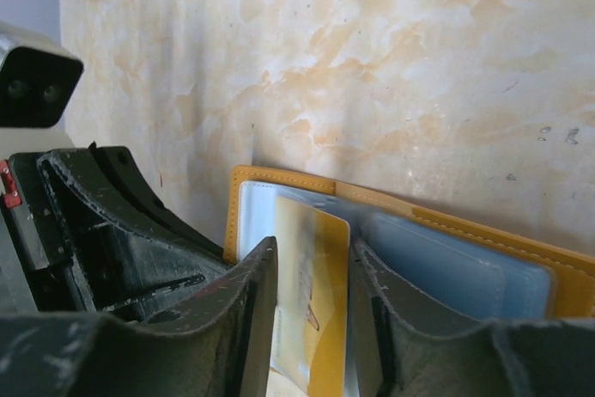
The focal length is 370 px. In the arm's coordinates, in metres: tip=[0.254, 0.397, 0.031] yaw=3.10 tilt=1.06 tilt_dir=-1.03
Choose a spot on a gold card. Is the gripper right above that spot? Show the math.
Gold card: pixel (311, 233)
Spot straight below the gripper: (313, 244)
Error right in the image ~ 0.002 m
Error up in the image ~ 0.005 m
Image right, in the arm's axes = (cos(yaw), sin(yaw)) = (cos(3.10), sin(3.10)) = (-0.999, 0.042)
Image up, in the arm's axes = (-sin(yaw), cos(yaw)) = (-0.042, -0.999)
Move = error right * image right + error up * image up = 0.002 * (-0.999, 0.042) + 0.005 * (-0.042, -0.999) = (-0.002, -0.005) m
Target = tip + move = (0.254, 0.397) + (-0.002, -0.005) = (0.252, 0.392) m
Distance to move = sqrt((-0.002)**2 + (-0.005)**2) = 0.005 m
Lined up (within 0.02 m)? 0.005 < 0.02, so yes
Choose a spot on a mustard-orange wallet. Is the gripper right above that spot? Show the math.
Mustard-orange wallet: pixel (500, 276)
Spot straight below the gripper: (313, 244)
Error right in the image ~ 0.072 m
Error up in the image ~ 0.001 m
Image right, in the arm's axes = (cos(yaw), sin(yaw)) = (cos(3.10), sin(3.10)) = (-0.999, 0.042)
Image up, in the arm's axes = (-sin(yaw), cos(yaw)) = (-0.042, -0.999)
Move = error right * image right + error up * image up = 0.072 * (-0.999, 0.042) + 0.001 * (-0.042, -0.999) = (-0.072, 0.002) m
Target = tip + move = (0.254, 0.397) + (-0.072, 0.002) = (0.182, 0.399) m
Distance to move = sqrt((-0.072)**2 + 0.002**2) = 0.072 m
Lined up (within 0.02 m)? 0.072 >= 0.02, so no
